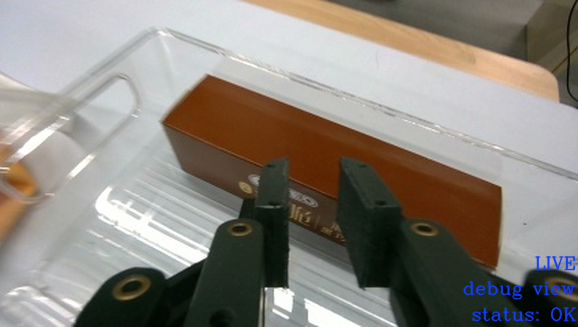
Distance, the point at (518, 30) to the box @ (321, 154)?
1870 mm
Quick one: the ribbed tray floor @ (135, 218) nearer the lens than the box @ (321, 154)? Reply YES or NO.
NO
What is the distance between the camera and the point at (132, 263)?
177 mm
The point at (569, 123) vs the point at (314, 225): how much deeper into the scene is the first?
85 mm
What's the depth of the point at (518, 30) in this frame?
1483 mm
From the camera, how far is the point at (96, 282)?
169 mm
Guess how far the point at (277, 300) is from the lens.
170 mm
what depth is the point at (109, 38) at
297 mm
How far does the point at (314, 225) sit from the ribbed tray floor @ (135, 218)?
116 mm
